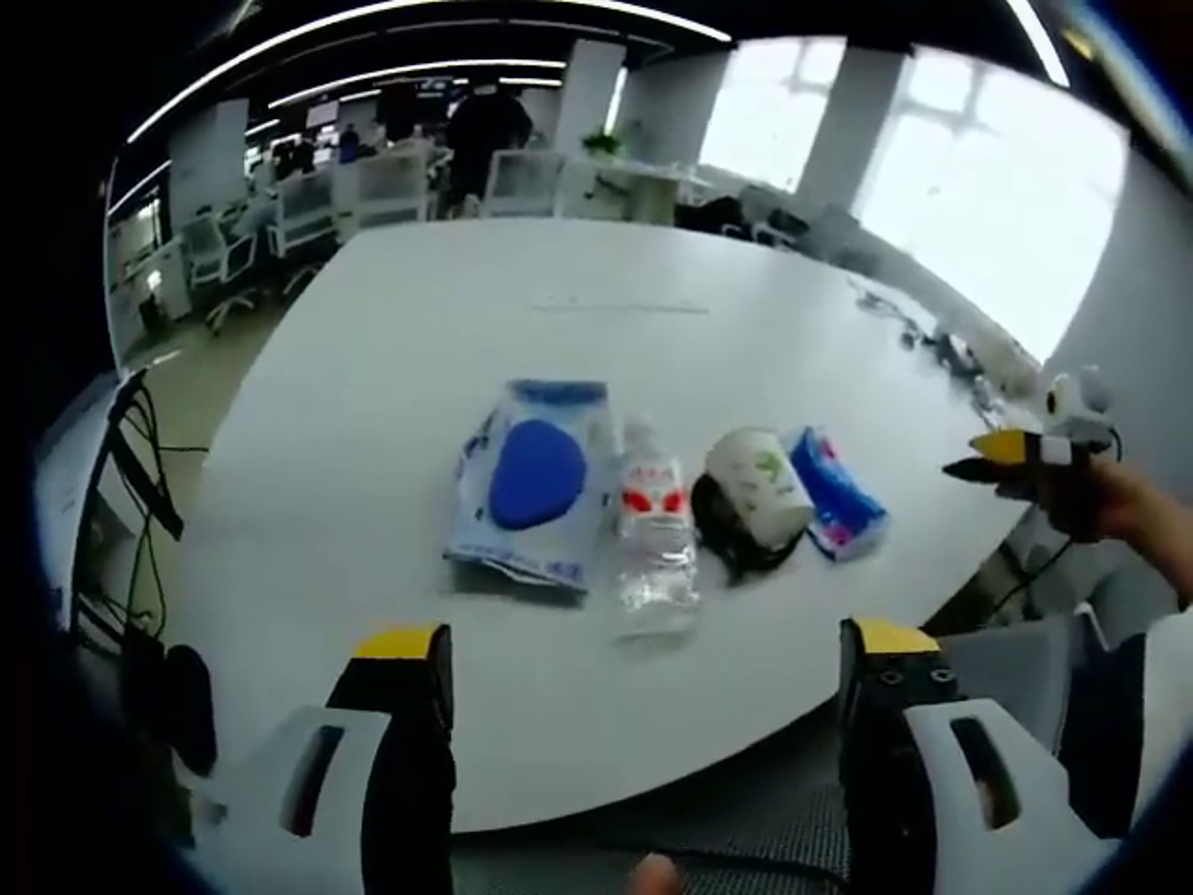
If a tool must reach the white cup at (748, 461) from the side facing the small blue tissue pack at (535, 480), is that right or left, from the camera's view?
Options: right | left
left

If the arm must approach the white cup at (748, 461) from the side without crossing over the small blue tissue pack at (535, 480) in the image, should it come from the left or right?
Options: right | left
right

